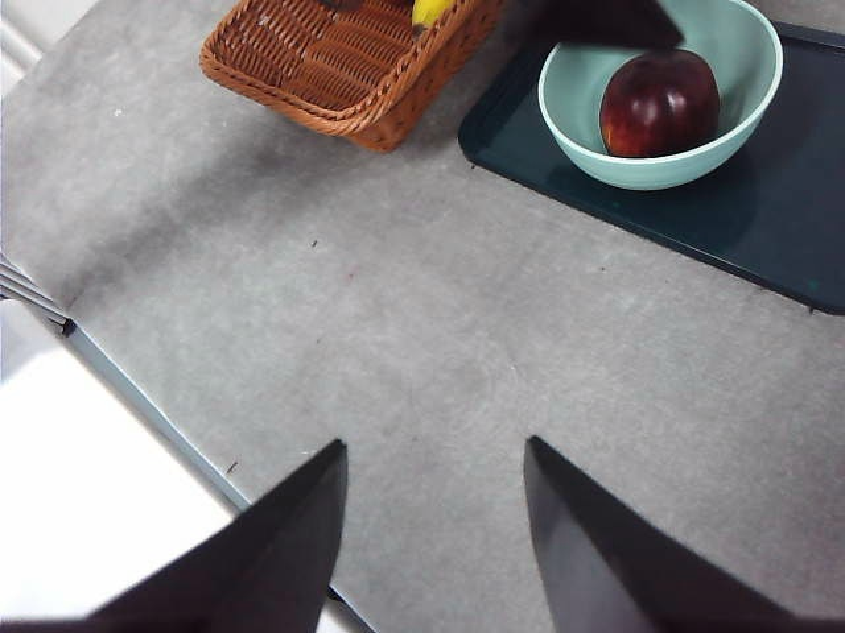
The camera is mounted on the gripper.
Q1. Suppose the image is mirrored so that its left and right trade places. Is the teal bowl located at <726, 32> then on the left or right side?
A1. left

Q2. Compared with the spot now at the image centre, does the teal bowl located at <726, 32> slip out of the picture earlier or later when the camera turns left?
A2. earlier

